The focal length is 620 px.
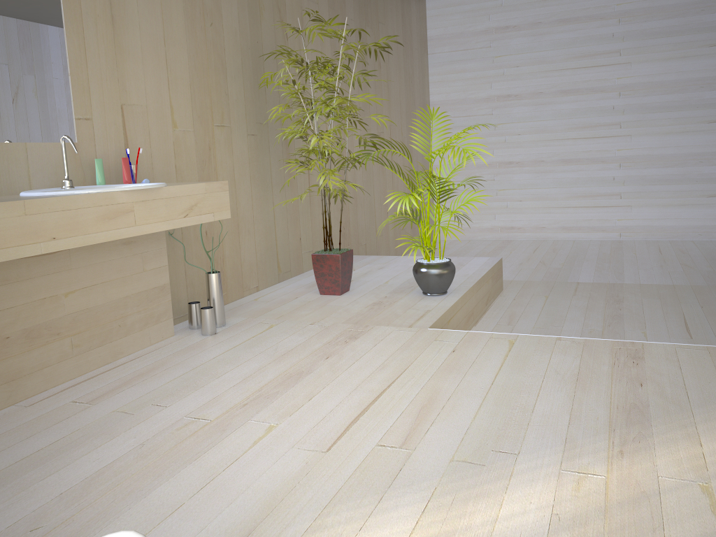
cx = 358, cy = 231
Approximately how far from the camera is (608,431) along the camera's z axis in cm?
185

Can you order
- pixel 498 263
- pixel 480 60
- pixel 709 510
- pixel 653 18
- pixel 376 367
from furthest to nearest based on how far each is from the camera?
pixel 480 60 → pixel 653 18 → pixel 498 263 → pixel 376 367 → pixel 709 510

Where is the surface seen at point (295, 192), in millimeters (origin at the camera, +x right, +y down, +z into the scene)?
(-465, -288, 4597)

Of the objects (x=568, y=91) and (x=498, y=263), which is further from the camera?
(x=568, y=91)

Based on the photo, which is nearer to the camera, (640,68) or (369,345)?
(369,345)

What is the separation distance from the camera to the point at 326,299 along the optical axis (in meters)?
3.77

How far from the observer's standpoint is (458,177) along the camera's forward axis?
781cm

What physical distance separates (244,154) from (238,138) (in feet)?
0.37

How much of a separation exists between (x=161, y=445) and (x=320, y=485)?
0.58 metres

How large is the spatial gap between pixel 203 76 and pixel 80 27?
89cm

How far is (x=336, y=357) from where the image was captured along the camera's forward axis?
8.74ft

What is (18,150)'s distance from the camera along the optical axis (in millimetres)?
2489

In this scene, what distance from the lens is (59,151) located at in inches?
105

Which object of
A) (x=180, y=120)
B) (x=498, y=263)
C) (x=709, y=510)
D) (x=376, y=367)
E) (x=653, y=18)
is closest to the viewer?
(x=709, y=510)

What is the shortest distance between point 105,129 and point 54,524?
189cm

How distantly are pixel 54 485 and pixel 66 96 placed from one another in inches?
66.7

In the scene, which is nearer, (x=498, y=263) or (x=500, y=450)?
(x=500, y=450)

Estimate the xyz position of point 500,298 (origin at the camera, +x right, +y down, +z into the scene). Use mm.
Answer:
(1081, 505, 4678)

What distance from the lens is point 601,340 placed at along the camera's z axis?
8.87ft

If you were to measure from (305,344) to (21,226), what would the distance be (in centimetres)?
137

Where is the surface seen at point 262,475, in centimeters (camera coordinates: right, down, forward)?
(-26, 67, 169)

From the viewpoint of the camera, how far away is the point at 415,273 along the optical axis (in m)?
3.69

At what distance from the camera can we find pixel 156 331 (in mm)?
3032
